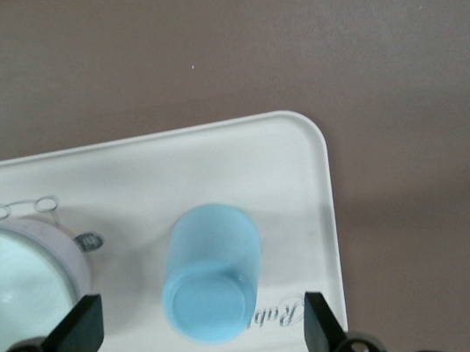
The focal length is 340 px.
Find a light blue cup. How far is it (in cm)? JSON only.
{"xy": [210, 272], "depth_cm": 19.3}
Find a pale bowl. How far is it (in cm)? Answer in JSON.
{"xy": [3, 286], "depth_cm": 27.1}
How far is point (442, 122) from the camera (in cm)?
26.3
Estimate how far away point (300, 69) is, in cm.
25.4
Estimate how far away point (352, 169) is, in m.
0.270
